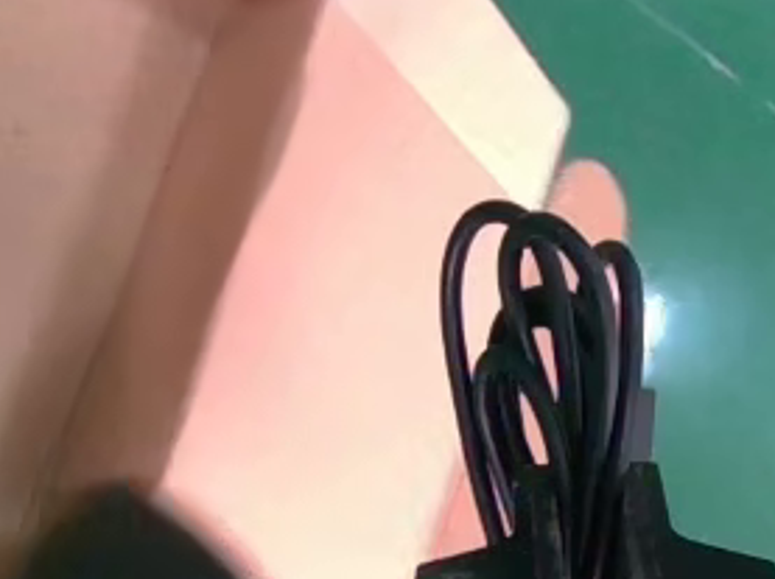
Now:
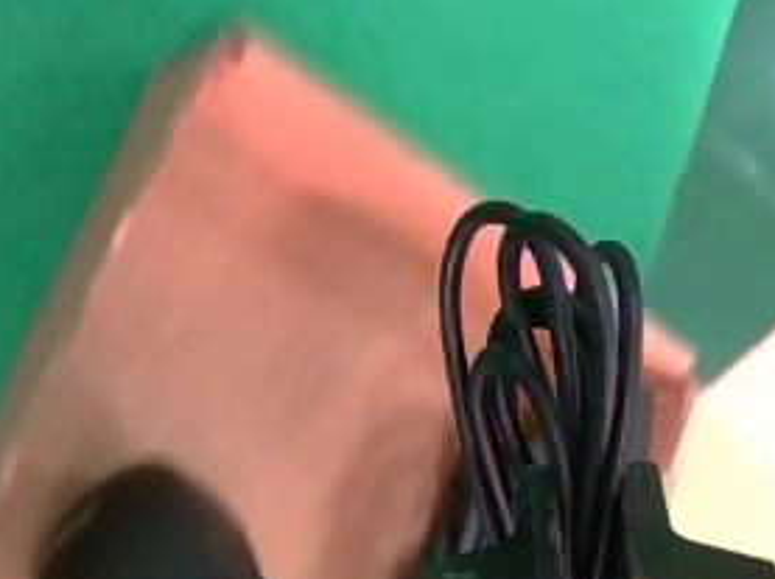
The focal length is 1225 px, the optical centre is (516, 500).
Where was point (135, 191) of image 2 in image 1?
out of view
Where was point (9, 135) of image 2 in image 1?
out of view
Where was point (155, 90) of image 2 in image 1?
out of view
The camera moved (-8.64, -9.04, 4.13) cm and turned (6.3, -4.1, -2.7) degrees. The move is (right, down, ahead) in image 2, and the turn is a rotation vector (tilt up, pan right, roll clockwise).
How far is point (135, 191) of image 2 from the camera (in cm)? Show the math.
In image 1: out of view, so can't triangulate
Depth by eye ~ 29.1 cm
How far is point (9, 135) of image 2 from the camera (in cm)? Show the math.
In image 1: out of view, so can't triangulate
Depth by eye ~ 30.1 cm
